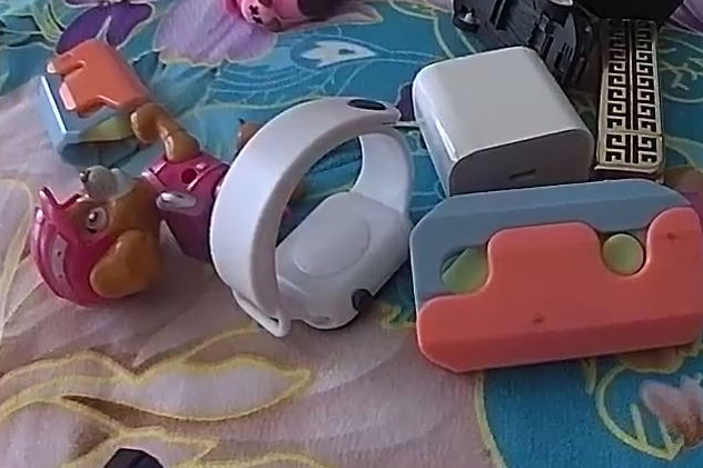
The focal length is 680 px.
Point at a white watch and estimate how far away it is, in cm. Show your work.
Position in the image: (352, 241)
Endpoints: (305, 321), (315, 99)
Span in the image = sqrt((315 - 305)^2 + (321 - 99)^2) = 222 px
Real span: about 5.6 cm
Depth = focal length * real span / span in the image = 680 * 5.6 / 222 = 17.2 cm
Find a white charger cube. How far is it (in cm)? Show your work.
Position in the image: (499, 127)
Endpoints: (419, 127), (575, 111)
Span in the image = sqrt((575 - 419)^2 + (127 - 111)^2) = 157 px
Real span: about 4.4 cm
Depth = focal length * real span / span in the image = 680 * 4.4 / 157 = 19.1 cm
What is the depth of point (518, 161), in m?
0.183
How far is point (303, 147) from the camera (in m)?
0.155
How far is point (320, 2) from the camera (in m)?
0.271
